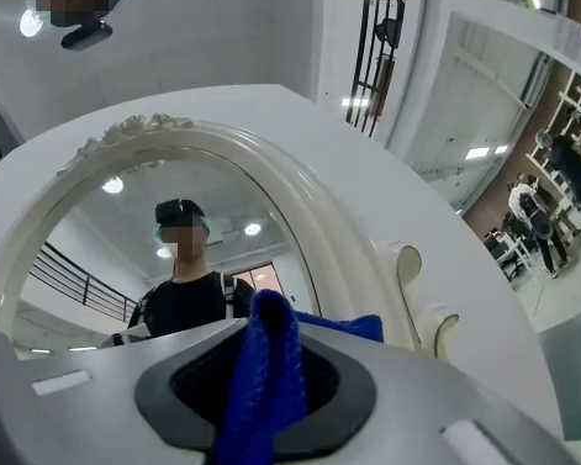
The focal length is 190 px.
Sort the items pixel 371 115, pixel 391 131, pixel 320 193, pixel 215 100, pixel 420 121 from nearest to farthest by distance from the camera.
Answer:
pixel 320 193 < pixel 215 100 < pixel 420 121 < pixel 391 131 < pixel 371 115

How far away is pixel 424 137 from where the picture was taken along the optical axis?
81.94 inches

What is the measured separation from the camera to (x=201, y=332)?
0.085 metres

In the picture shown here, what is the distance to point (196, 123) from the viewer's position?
27.0 cm

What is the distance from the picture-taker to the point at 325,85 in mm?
3499

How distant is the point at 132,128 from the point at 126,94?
4.015m

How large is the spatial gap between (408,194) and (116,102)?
14.909 feet

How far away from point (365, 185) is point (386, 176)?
5.8 centimetres

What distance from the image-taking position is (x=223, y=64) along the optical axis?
2615 mm

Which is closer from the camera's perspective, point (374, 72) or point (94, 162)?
point (94, 162)

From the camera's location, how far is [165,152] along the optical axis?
296mm

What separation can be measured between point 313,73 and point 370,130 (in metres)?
1.886

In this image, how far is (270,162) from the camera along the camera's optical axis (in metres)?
0.204

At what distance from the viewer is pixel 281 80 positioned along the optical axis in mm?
3300

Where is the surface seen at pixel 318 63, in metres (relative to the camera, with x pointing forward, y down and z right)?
(3.014, -3.383, 0.701)

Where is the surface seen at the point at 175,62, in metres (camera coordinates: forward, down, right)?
(2.184, -3.052, -1.910)

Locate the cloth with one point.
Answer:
[264, 397]

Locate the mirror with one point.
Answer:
[163,263]

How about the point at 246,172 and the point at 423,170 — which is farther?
the point at 423,170
